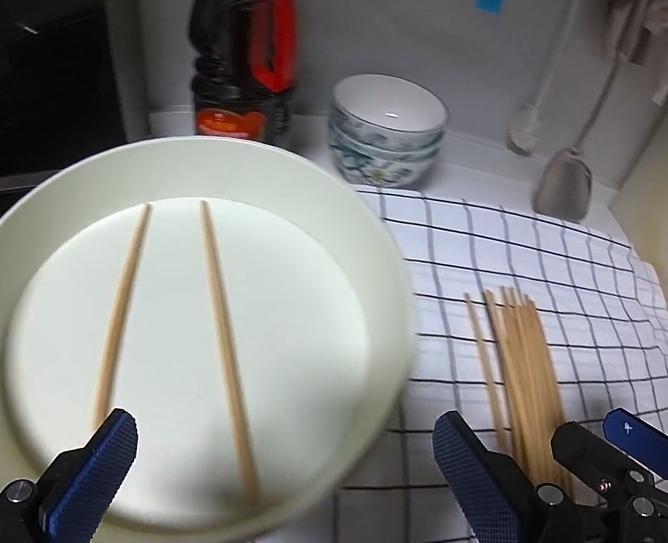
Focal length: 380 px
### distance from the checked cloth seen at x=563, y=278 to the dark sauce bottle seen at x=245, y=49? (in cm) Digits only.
39.3

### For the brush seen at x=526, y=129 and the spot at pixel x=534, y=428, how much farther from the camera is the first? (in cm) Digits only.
17.7

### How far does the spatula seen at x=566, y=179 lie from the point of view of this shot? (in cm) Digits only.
39.6

